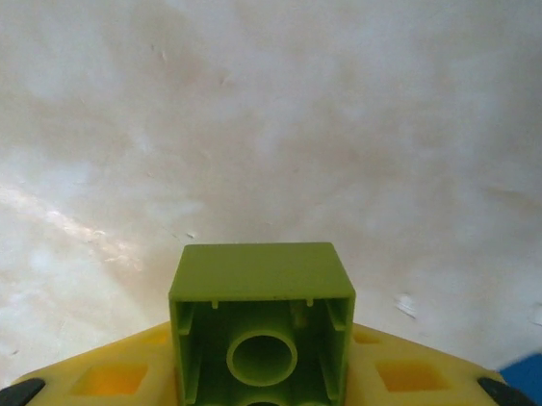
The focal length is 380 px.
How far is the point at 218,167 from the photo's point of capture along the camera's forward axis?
104 millimetres

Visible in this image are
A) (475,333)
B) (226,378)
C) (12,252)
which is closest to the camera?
(226,378)

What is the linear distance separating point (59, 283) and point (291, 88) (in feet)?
0.283

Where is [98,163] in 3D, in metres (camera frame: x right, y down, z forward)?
(-0.046, -0.011, 0.099)

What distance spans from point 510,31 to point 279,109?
0.066 metres

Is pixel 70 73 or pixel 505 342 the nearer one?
pixel 70 73

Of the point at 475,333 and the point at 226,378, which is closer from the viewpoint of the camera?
the point at 226,378

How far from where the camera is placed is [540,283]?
13.0 cm

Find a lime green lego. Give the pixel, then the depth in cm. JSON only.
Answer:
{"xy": [262, 322], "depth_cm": 7.4}

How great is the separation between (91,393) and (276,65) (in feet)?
0.274

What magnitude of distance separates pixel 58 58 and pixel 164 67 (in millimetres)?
26

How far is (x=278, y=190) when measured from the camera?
10.8cm

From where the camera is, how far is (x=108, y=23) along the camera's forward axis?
0.294ft

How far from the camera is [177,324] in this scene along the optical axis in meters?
0.068

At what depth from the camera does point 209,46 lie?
0.094m

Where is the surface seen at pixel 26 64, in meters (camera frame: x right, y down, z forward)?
(-0.060, -0.034, 0.090)

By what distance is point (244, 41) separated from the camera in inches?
3.74

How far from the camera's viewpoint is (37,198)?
3.93 inches
